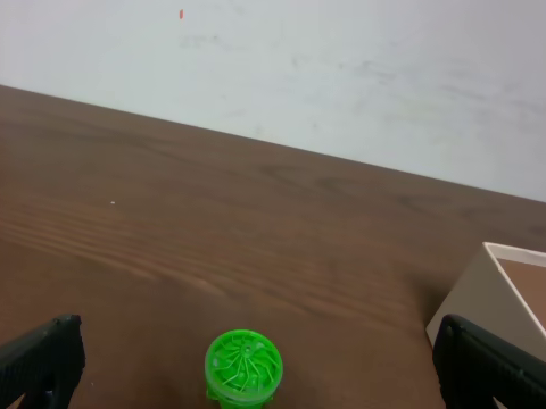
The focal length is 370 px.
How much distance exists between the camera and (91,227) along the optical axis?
1.161 feet

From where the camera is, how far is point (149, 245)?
0.351 metres

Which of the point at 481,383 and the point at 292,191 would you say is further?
the point at 292,191

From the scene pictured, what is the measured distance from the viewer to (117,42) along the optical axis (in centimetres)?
54.8

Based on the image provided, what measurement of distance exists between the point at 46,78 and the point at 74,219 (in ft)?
1.195

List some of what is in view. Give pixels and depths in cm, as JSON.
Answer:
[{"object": "white wall", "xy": [344, 78], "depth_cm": 54.9}]

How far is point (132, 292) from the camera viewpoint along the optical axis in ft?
0.985

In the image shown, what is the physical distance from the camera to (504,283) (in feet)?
0.804

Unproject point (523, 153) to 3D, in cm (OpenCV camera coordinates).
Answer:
(38.6, -7.8, 58.5)

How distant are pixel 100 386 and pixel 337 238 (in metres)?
0.280

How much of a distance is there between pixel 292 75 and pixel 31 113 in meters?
0.397

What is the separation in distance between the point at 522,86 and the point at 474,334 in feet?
1.901

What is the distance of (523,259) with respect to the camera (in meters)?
0.280

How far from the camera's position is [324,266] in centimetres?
37.9

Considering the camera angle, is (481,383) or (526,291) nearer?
(481,383)

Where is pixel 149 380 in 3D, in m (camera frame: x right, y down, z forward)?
(-0.083, 0.118, 0.243)

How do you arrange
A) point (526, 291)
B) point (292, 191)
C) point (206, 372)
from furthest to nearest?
point (292, 191) → point (526, 291) → point (206, 372)

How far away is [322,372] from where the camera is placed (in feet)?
0.908
